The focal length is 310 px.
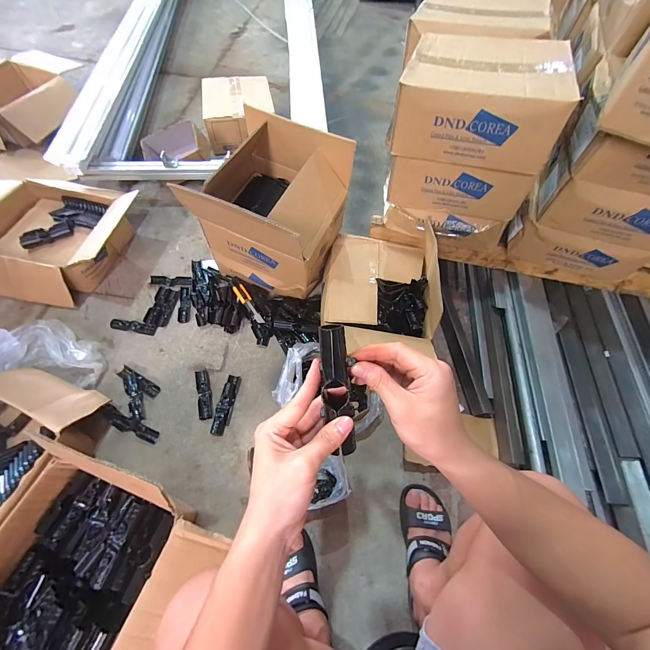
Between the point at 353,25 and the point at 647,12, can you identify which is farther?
the point at 353,25

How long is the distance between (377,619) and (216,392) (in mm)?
611

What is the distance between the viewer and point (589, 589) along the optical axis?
26.7 centimetres

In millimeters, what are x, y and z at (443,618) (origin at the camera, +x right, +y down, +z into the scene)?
(164, 406, 423)

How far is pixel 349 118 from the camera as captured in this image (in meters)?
1.45

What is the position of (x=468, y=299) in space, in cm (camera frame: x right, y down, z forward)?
(46.2, -8.1, 98.5)

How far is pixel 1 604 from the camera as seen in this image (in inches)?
22.02

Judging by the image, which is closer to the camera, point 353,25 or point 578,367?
point 578,367

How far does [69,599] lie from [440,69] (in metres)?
1.18

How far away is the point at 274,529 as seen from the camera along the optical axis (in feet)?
0.84

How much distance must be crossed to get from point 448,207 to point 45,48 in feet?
7.48

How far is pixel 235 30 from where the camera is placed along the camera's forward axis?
178.0 cm

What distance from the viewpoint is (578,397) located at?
79.7 cm

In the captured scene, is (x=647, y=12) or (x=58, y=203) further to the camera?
(x=58, y=203)

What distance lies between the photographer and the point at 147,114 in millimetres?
1380

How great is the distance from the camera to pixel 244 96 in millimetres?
1263

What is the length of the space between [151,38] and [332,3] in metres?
1.20

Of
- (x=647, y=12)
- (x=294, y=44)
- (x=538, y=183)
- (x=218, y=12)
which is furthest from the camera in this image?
(x=218, y=12)

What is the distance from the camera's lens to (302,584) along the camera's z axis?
0.58 m

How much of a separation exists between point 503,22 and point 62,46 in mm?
2174

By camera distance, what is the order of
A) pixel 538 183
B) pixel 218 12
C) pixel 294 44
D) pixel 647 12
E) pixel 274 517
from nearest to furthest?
pixel 274 517, pixel 647 12, pixel 538 183, pixel 294 44, pixel 218 12

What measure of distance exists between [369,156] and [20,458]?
1484 mm

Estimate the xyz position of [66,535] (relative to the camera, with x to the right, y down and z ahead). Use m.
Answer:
(-0.500, 0.406, 0.591)
